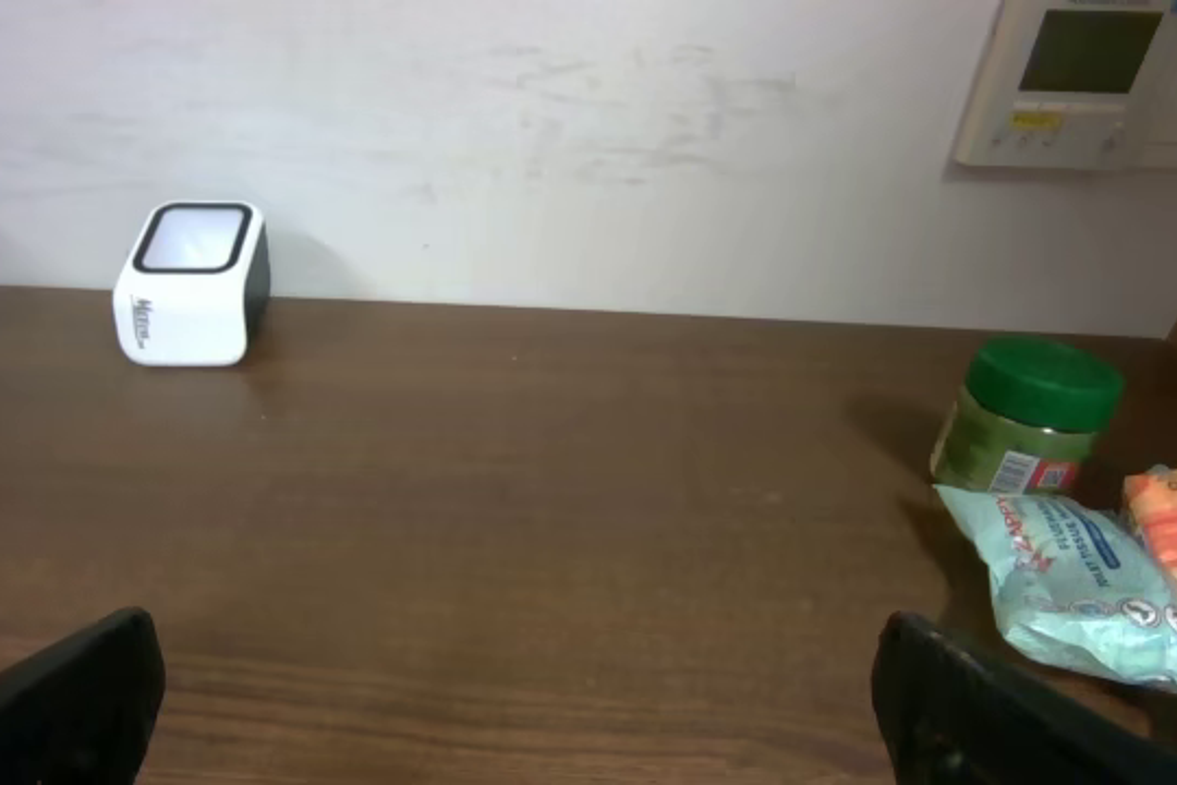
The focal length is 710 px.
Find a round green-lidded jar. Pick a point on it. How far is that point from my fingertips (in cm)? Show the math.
Where the fingertips would meet: pixel (509, 651), depth ≈ 9.5 cm
Round green-lidded jar: pixel (1042, 391), depth ≈ 34.9 cm
Forward = object depth - fingertip depth = 34.9 - 9.5 = 25.4 cm
Right of the fingertips ≈ 26.5 cm
Down from the fingertips ≈ -3.5 cm
Total distance = sqrt(forward^2 + right^2 + down^2) = sqrt(25.4^2 + 26.5^2 + (-3.5)^2) = 36.9 cm
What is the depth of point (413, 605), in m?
0.324
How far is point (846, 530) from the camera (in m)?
0.380
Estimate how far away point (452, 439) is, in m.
0.446
